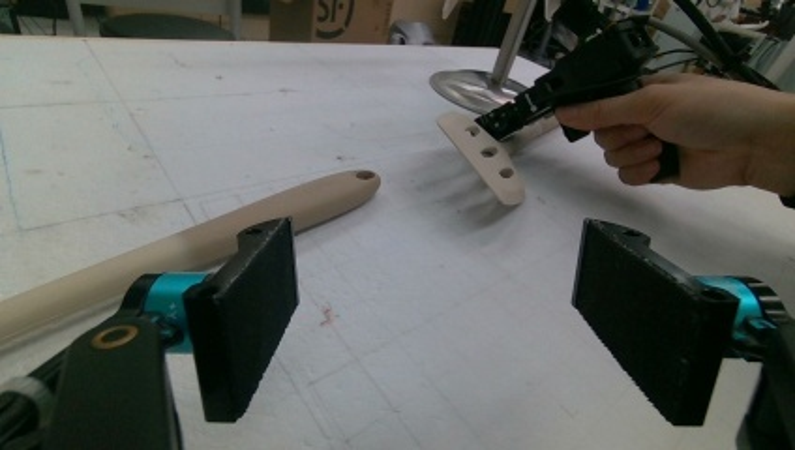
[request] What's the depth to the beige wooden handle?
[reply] about 17 centimeters
